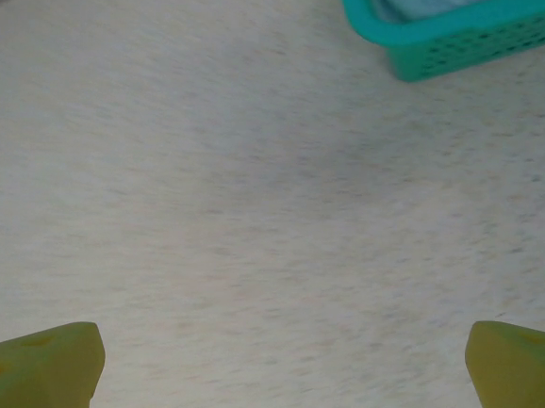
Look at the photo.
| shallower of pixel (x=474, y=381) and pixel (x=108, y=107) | pixel (x=474, y=381) |
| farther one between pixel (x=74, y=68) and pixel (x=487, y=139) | pixel (x=74, y=68) |
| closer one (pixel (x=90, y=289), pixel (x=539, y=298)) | pixel (x=539, y=298) |
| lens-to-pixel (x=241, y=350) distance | 28.7 centimetres |
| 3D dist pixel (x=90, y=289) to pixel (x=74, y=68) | 26.4 centimetres |
